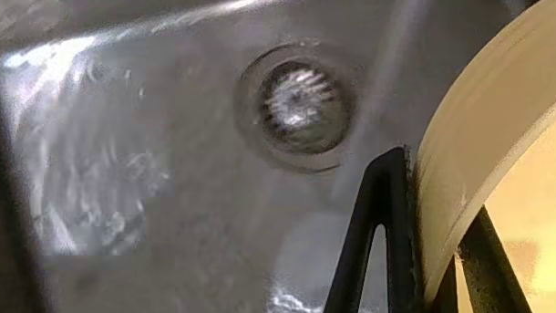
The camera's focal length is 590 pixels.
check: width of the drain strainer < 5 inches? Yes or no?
Yes
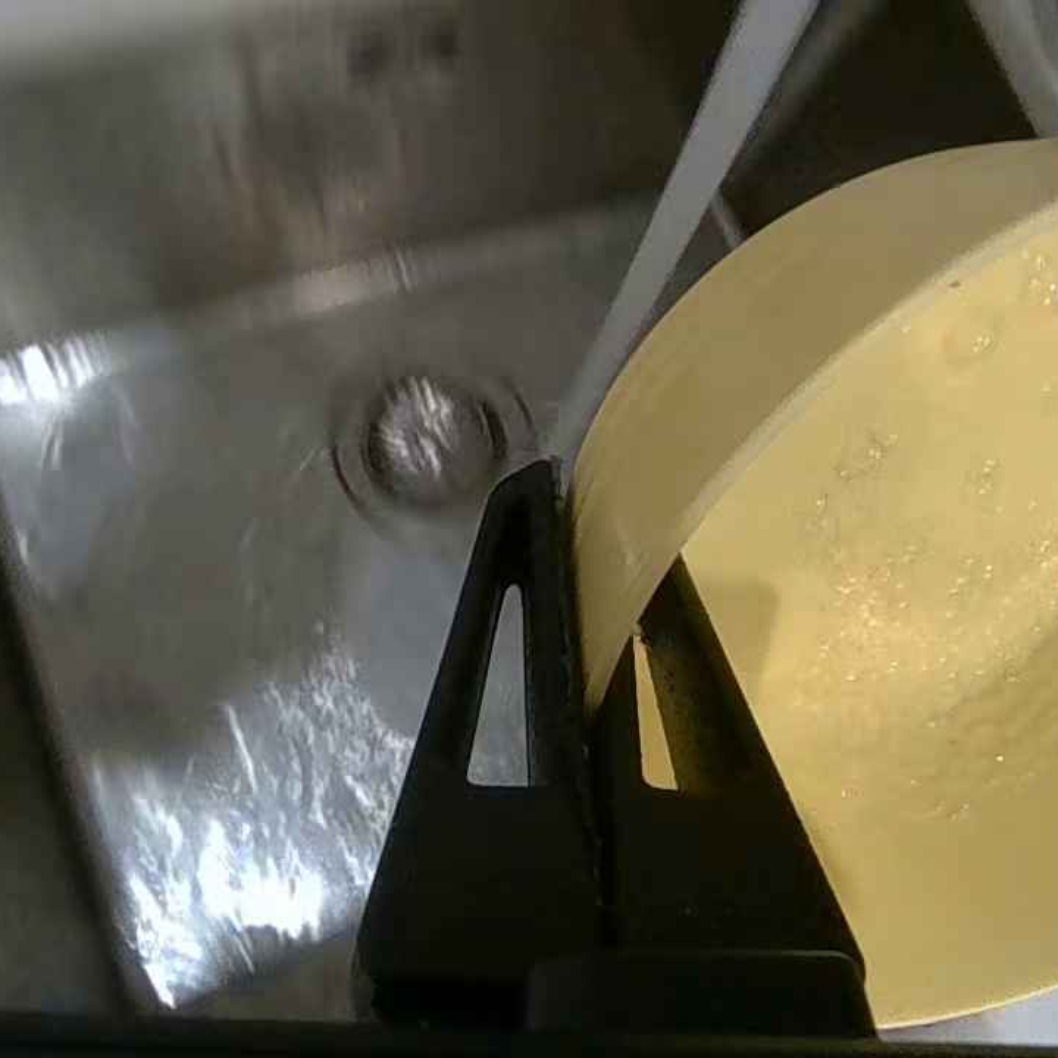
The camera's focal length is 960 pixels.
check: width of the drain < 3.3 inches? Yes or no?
No
